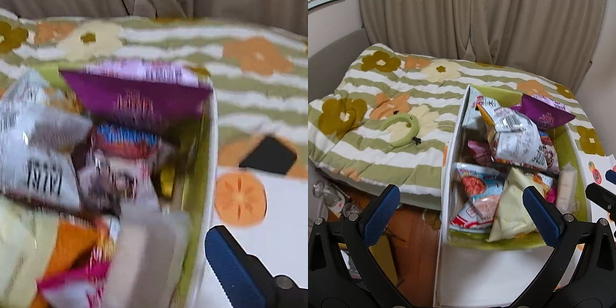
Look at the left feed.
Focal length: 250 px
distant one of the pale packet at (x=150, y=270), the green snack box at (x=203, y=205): The green snack box.
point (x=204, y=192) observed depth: 198 millimeters.
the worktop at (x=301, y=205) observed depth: 310 millimeters.
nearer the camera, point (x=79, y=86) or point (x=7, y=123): Point (x=7, y=123).
